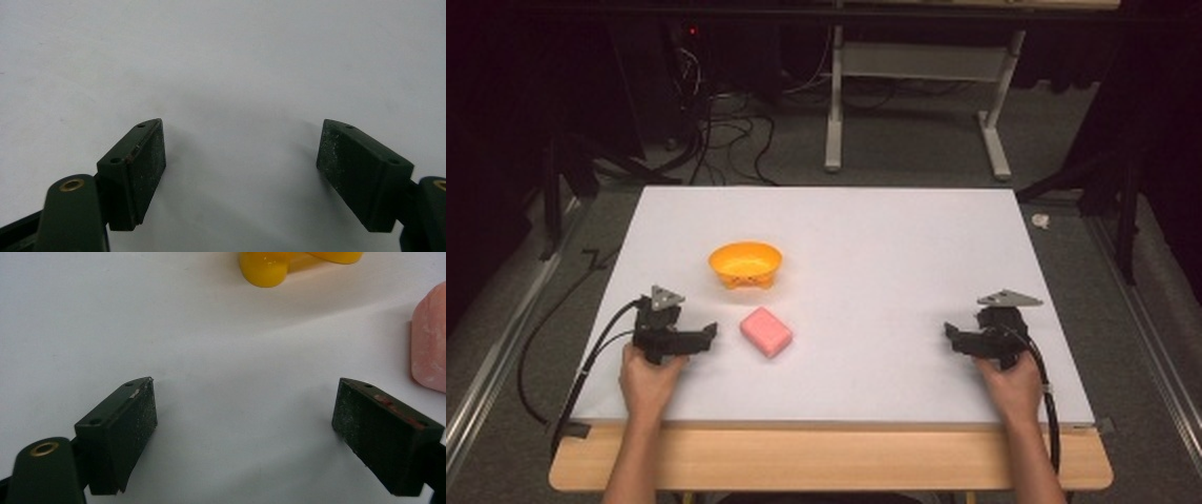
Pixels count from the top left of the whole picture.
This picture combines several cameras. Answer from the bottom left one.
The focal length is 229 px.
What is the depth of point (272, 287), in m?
0.142
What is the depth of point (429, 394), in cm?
10.8
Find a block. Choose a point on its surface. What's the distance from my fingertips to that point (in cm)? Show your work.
Where the fingertips would meet: pixel (243, 391), depth ≈ 11.2 cm
Block: pixel (430, 341), depth ≈ 10.3 cm
Ahead = object depth - fingertip depth = 10.3 - 11.2 = -0.9 cm
Right of the fingertips ≈ 8.5 cm
Down from the fingertips ≈ -2.3 cm
Distance = √(ahead² + right² + down²) = √((-0.9)² + 8.5² + (-2.3)²) = 8.9 cm
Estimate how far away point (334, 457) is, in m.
0.087
